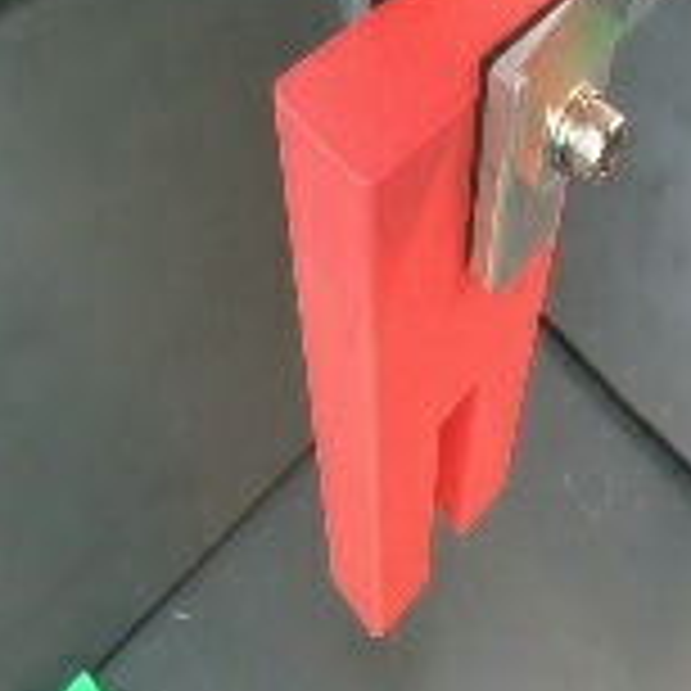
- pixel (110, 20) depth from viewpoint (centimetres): 32.5
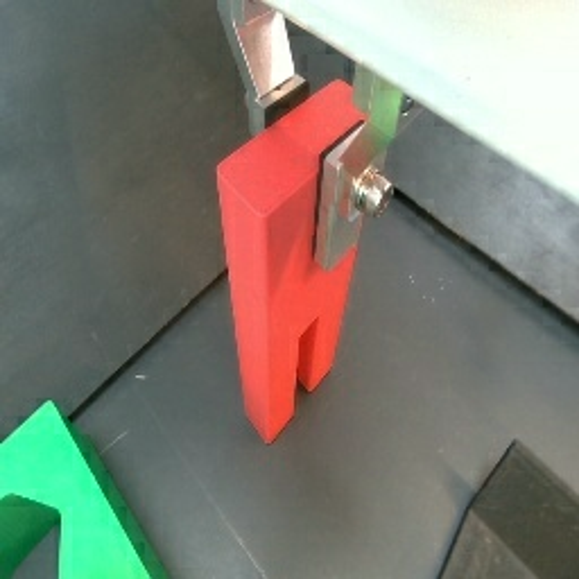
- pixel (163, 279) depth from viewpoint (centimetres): 25.5
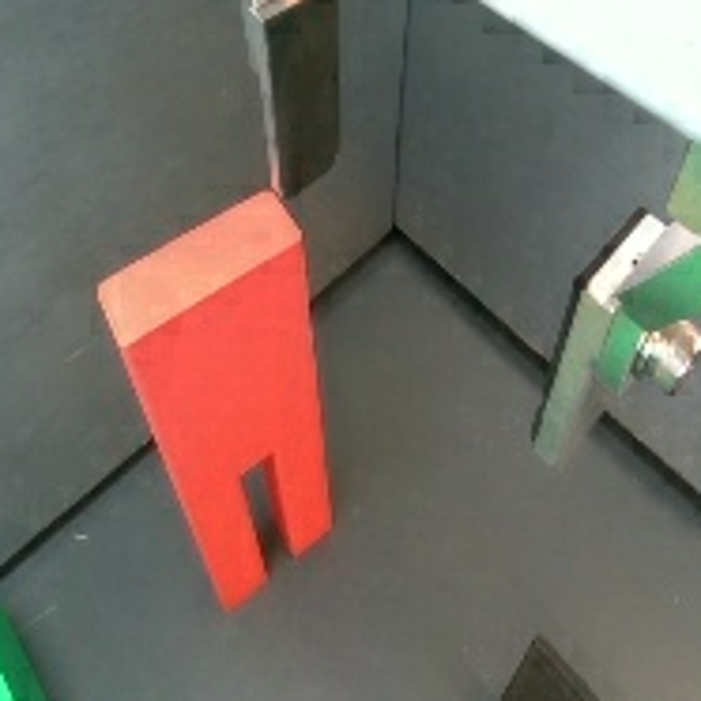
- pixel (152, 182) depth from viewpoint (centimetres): 33.9
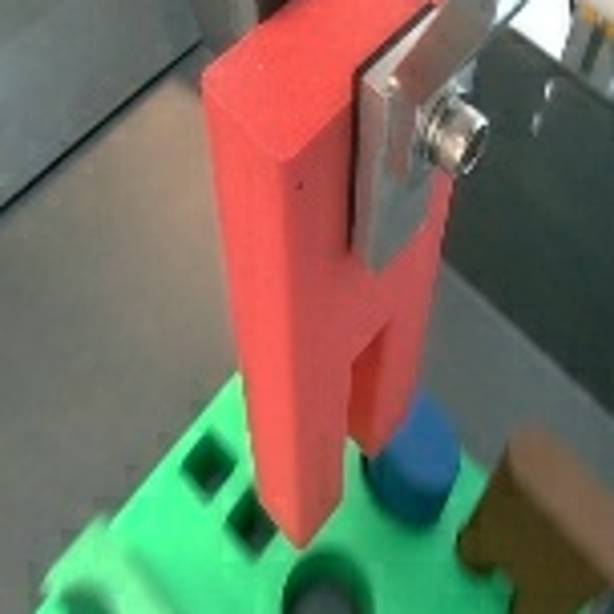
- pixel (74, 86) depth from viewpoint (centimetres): 55.2
